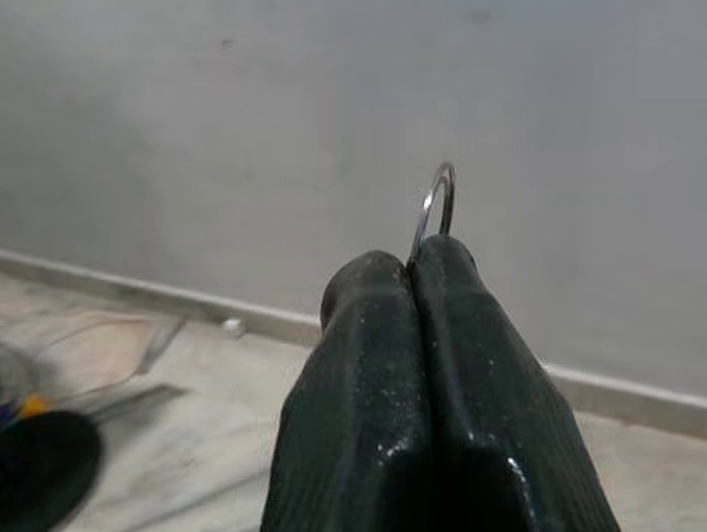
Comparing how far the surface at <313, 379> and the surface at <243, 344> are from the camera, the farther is the surface at <243, 344>.
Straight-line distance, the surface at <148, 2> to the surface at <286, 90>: 10.1 inches.
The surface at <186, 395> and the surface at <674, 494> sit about 34.4 inches from each other.
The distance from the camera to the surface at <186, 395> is 45.1 inches.
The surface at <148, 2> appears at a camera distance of 34.6 inches.
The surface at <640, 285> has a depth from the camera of 32.4 inches.
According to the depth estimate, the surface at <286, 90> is 34.5 inches from the camera.
